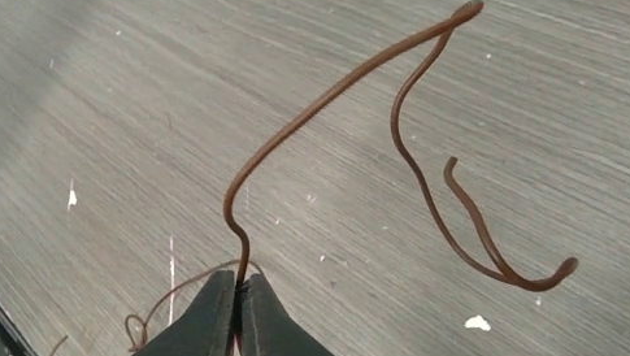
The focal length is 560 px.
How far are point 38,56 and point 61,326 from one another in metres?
0.225

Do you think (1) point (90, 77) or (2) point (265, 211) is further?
(1) point (90, 77)

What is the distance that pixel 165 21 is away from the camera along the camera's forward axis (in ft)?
1.291

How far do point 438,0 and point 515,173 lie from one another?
104mm

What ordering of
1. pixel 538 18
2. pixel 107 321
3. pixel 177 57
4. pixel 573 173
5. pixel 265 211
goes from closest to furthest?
pixel 573 173 < pixel 538 18 < pixel 265 211 < pixel 107 321 < pixel 177 57

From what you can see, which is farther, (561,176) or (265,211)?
(265,211)

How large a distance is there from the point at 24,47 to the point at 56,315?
23.4 cm

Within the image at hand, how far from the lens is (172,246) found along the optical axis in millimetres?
340

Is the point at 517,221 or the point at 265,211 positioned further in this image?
the point at 265,211

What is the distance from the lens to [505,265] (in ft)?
0.863

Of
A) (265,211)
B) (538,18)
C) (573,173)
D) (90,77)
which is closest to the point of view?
(573,173)

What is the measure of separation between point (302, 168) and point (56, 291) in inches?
7.75

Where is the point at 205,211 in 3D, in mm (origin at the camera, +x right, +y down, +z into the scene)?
(-67, 20, 337)

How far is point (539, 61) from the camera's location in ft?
0.935

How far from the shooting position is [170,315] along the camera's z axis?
32.6cm

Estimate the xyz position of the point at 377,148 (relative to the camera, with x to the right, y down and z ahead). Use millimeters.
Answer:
(32, -15, 305)

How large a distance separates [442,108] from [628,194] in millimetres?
91

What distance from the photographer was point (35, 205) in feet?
1.308

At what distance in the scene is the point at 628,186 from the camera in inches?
10.08

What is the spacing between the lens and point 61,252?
14.79 inches

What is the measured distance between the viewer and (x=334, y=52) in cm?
33.2

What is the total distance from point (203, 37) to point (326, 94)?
0.110m

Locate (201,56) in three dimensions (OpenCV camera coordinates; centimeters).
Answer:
(-7.5, -8.0, 37.1)
